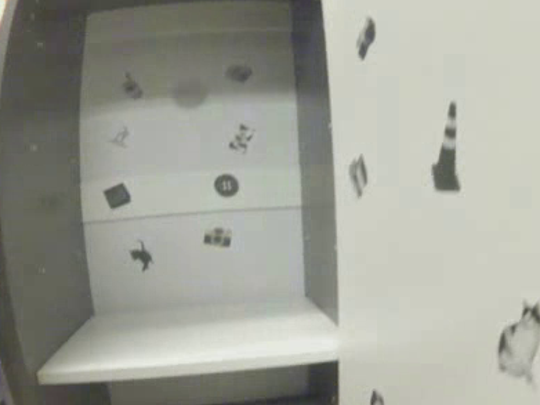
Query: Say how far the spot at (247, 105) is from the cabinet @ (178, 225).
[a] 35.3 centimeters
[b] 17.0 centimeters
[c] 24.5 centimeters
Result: c
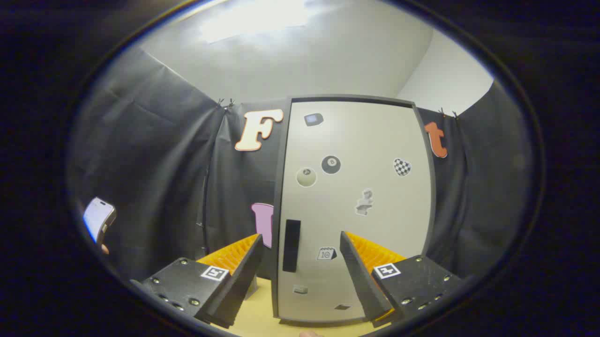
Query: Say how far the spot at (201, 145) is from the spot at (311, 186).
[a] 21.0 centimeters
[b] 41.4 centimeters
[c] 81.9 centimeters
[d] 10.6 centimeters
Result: c
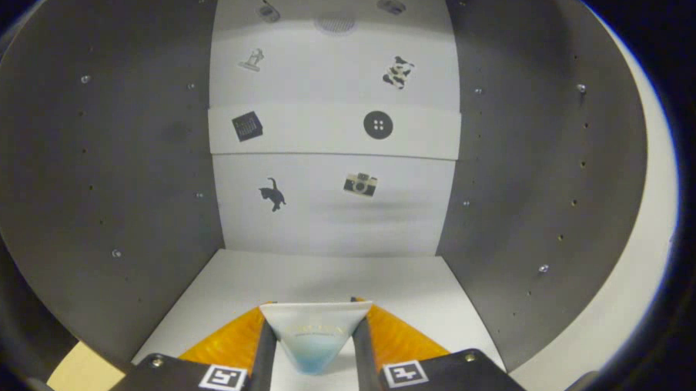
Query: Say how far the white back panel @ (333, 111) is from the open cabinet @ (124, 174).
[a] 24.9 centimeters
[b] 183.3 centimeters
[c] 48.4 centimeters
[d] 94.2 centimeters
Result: a
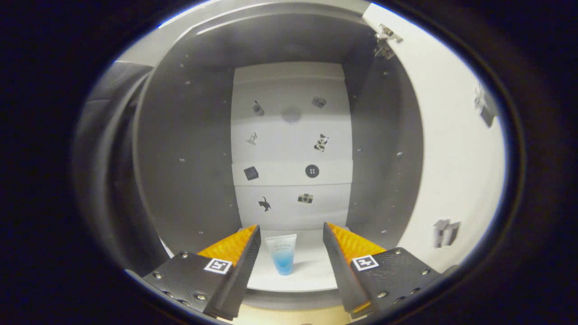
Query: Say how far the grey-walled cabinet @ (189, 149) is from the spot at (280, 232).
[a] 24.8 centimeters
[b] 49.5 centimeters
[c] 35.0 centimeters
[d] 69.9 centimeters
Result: c
